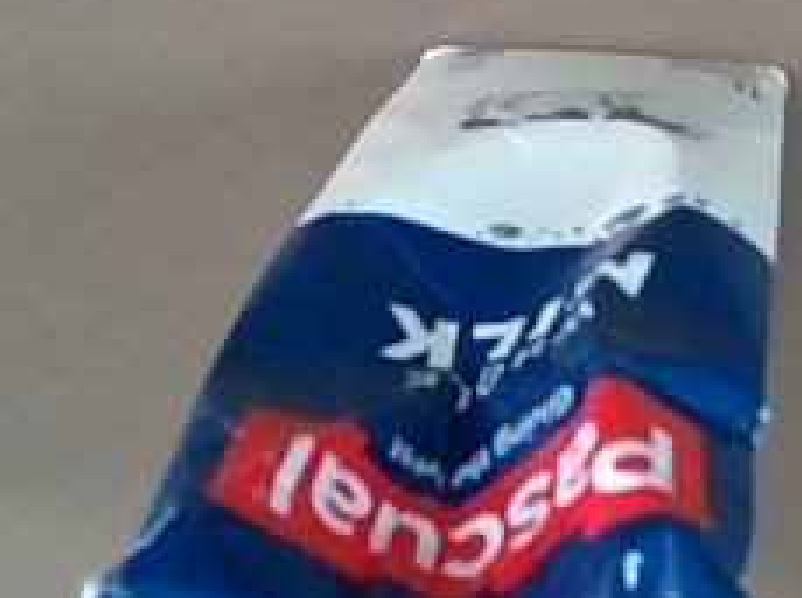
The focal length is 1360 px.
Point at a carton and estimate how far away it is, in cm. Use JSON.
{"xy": [488, 456], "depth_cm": 12.9}
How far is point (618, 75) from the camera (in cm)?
24.7
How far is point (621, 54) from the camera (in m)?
0.27
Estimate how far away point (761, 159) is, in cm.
21.2
